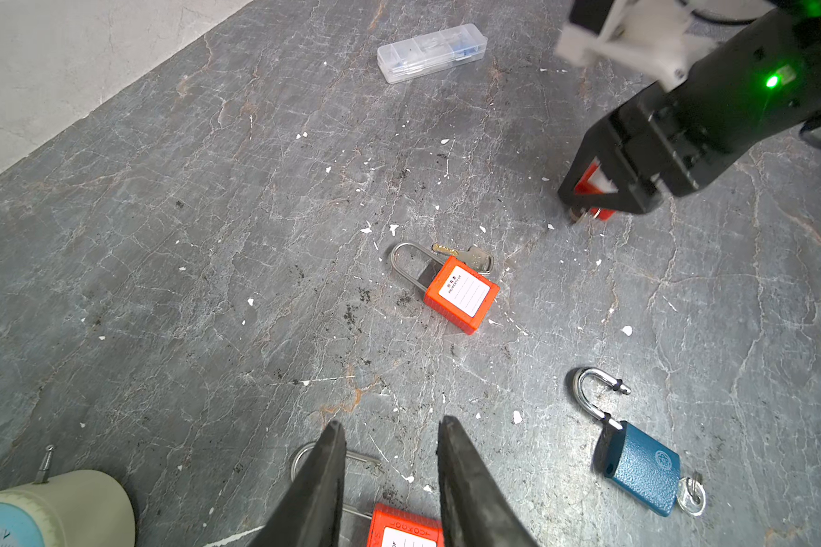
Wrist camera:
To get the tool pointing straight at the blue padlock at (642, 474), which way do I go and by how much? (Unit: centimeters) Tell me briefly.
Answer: Approximately 15.8 centimeters right and 11.0 centimeters down.
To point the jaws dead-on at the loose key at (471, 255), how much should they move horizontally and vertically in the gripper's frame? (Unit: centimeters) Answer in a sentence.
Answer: In gripper coordinates, pointing the fingers straight at the loose key at (471, 255) calls for a shift of 7.3 centimeters right and 2.7 centimeters down.
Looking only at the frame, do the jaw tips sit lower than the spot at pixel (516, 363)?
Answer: Yes.
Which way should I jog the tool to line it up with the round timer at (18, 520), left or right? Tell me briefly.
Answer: Left, no doubt.
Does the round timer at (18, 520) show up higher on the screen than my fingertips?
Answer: No.
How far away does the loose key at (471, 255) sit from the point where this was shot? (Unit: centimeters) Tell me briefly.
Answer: Close to 27.0 centimeters.
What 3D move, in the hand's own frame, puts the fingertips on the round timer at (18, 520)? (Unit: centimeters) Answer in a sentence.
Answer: Move the gripper 18.1 centimeters left, 8.6 centimeters down and 2.5 centimeters forward.
